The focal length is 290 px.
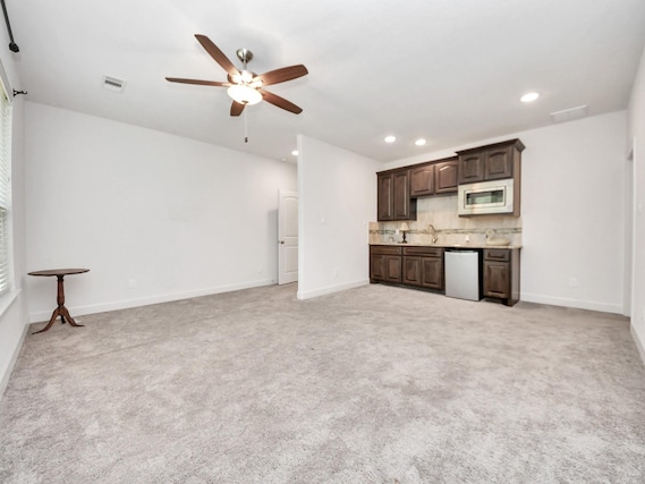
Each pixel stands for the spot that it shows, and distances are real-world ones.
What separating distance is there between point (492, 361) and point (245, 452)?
1981 millimetres

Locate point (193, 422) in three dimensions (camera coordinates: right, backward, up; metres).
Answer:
(-0.72, -1.67, -1.01)

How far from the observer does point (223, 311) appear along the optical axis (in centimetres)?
403

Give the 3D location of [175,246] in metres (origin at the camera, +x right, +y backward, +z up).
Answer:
(-2.36, -4.78, -0.07)

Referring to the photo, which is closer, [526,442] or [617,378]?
[526,442]

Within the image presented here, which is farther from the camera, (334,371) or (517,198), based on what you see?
(517,198)

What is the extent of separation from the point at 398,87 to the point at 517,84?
1.26 metres

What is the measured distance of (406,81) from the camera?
296 cm

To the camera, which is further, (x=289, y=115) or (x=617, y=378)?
(x=289, y=115)

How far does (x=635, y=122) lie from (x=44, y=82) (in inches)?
240

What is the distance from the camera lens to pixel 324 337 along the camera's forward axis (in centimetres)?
297

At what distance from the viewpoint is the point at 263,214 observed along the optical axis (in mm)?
5932

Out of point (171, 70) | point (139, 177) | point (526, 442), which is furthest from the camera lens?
point (139, 177)

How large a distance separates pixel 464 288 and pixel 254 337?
3264 mm

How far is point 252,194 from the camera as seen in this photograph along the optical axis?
18.9ft

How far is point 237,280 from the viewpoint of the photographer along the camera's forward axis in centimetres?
554

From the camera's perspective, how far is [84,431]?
1621 millimetres

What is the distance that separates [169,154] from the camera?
4.69 metres

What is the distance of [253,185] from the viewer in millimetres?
5761

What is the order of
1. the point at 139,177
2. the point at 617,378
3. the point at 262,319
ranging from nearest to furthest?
the point at 617,378 → the point at 262,319 → the point at 139,177

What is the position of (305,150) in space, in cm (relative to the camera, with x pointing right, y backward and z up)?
(-26, -472, 149)

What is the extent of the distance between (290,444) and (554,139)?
16.6 feet

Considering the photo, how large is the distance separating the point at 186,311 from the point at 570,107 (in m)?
5.64
